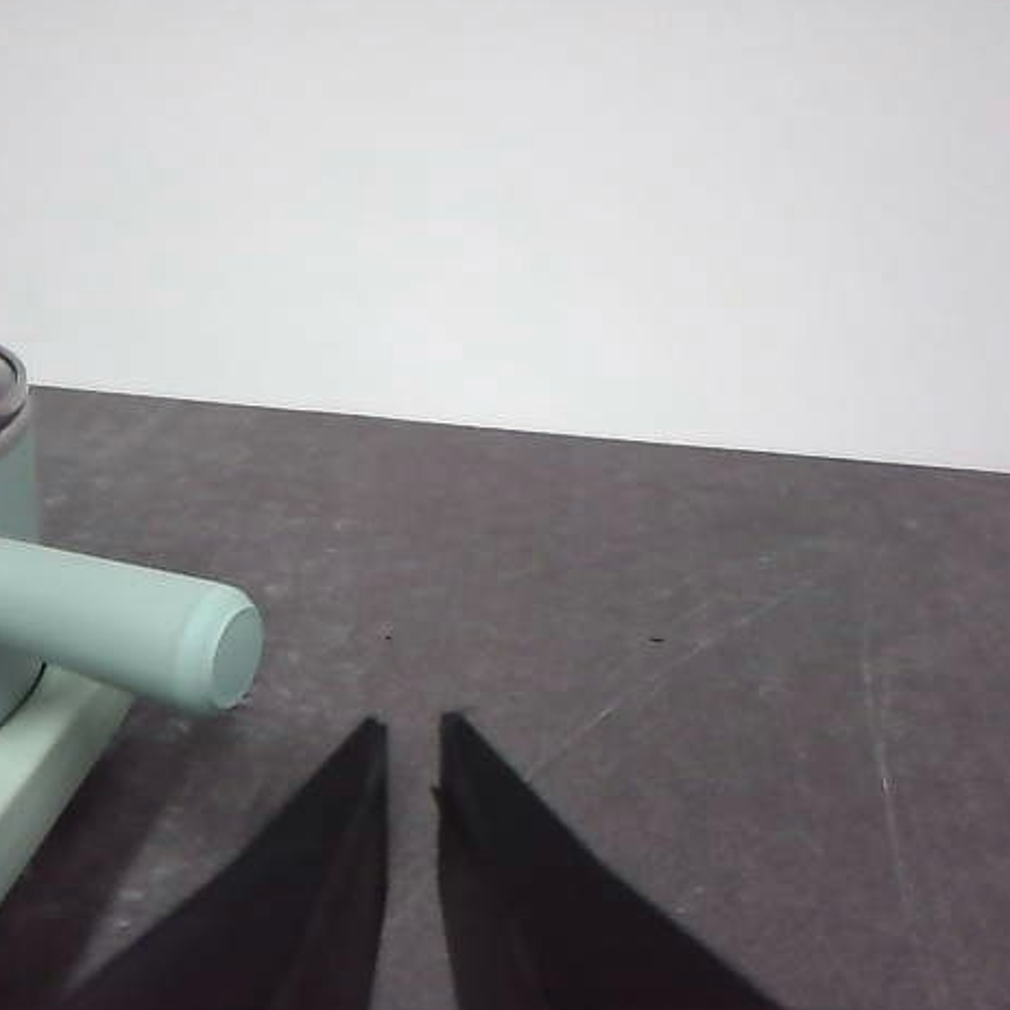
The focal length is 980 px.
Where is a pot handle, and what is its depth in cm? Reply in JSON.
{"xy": [162, 635], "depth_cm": 22.7}
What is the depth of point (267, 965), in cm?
7.1
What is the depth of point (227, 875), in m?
0.084
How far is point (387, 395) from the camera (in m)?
0.752
